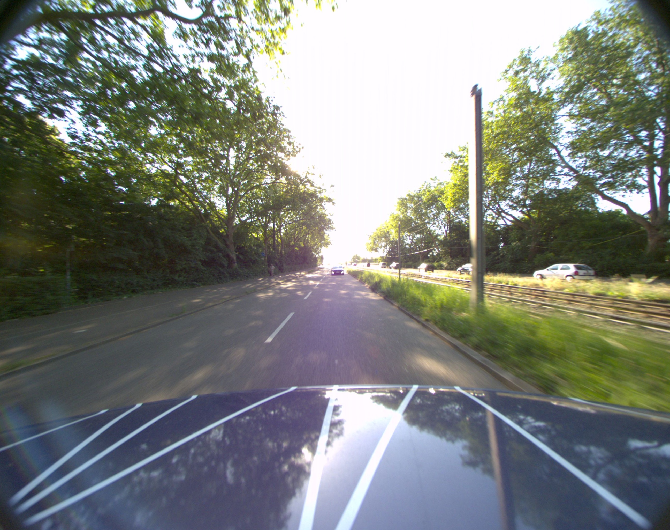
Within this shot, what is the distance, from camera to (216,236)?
21.0 m

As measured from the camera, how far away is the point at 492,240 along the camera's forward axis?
35.6 meters

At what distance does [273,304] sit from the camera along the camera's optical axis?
10417mm

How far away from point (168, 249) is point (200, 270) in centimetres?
284

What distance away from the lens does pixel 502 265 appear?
31.2 metres

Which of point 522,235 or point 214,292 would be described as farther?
point 522,235

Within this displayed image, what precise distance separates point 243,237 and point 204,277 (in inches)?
210

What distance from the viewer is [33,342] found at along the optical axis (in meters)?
5.44

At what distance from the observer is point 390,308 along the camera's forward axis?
8519mm

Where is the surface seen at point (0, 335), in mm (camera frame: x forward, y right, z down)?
(5947, -8479, 1702)

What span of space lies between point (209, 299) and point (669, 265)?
102 feet

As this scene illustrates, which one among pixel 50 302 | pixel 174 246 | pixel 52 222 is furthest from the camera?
pixel 174 246

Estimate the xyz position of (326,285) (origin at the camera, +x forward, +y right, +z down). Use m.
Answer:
(18.62, -0.79, 1.37)

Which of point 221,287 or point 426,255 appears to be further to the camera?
point 426,255

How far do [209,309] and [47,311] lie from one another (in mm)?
4714

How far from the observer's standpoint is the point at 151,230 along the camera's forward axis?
1494cm

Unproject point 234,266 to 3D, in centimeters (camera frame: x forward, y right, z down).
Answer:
(2273, -988, -7)

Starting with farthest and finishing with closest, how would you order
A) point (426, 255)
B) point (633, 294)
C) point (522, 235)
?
1. point (426, 255)
2. point (522, 235)
3. point (633, 294)

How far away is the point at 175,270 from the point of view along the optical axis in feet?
54.8

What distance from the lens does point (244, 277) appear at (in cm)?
2396

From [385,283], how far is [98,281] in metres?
14.5

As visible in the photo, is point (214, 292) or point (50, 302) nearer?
point (50, 302)

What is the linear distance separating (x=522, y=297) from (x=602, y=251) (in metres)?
19.7
